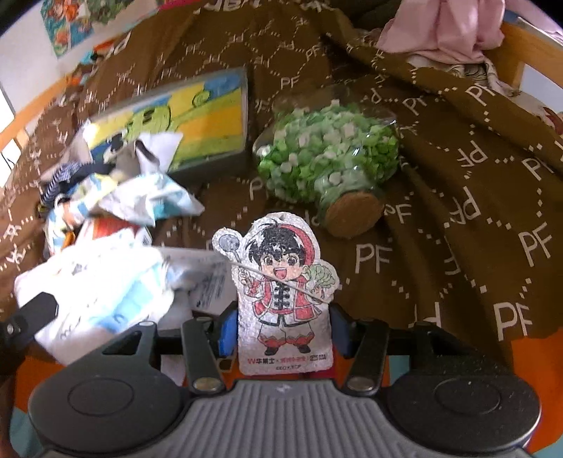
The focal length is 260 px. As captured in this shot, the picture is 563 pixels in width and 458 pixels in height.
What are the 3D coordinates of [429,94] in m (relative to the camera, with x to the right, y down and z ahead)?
(0.176, -0.164, 0.247)

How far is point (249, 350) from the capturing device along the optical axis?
0.108 meters

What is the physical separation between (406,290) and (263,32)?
1.752 feet

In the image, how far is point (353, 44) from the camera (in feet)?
1.236

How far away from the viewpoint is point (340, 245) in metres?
0.215

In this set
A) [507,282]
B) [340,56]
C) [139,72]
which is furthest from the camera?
[139,72]

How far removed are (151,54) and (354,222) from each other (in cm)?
60.1

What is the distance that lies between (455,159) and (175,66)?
21.51 inches

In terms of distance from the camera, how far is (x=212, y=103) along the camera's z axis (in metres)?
0.413

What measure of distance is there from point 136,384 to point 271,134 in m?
0.247

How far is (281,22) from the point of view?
0.427 m

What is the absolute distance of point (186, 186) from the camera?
299 mm

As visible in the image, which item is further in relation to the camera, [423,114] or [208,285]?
[423,114]

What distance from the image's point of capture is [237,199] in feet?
0.903

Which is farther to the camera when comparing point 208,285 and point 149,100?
point 149,100

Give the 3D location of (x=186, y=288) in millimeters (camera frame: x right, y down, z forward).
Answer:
(-76, 46, 196)

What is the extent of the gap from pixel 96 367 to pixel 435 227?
0.228 meters

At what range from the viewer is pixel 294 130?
0.249 metres

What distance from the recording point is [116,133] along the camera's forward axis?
0.418 m

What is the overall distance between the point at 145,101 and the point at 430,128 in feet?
1.641

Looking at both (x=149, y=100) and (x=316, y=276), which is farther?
(x=149, y=100)

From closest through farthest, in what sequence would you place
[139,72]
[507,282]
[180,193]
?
[507,282]
[180,193]
[139,72]

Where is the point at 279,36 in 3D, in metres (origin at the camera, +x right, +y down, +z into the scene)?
(-0.006, -0.384, 0.420)
